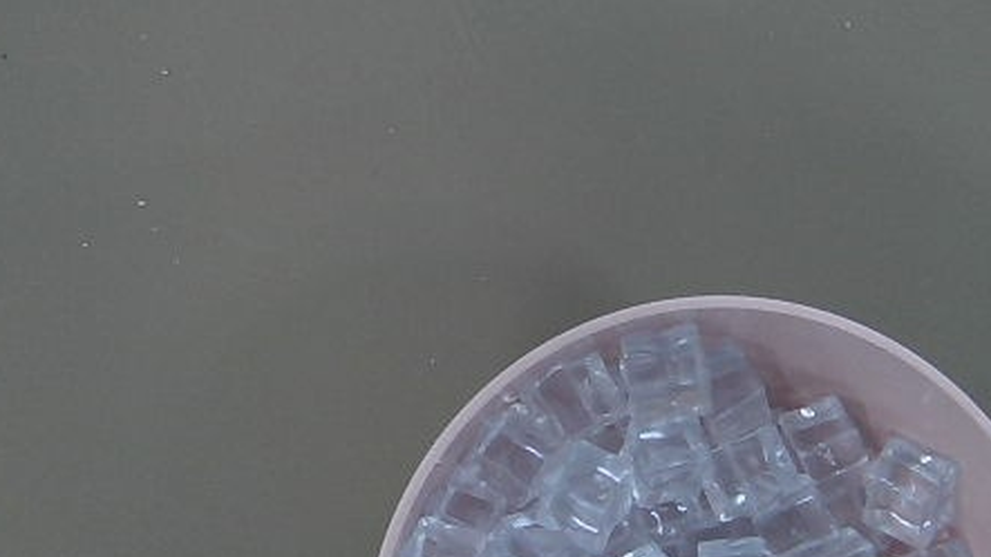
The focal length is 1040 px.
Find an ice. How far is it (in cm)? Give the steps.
Position in the image: (911, 479)
Opposite edges: (892, 536), (929, 449)
Size in pixels = √((929 - 892)² + (536 - 449)²) = 95 px
True size ≈ 3.0 cm
Depth = focal length × true size / size in pixels = 1040 × 3.0 / 95 = 32.8 cm
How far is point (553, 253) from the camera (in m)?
0.386
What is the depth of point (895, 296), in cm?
39.1
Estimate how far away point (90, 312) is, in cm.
37.4
